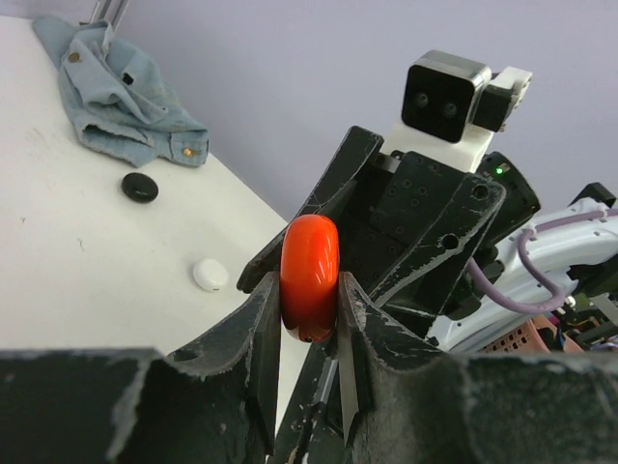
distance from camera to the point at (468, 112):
20.8 cm
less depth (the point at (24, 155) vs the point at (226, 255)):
The point at (24, 155)
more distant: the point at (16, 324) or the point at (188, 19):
The point at (188, 19)
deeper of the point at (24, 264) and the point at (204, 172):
The point at (204, 172)
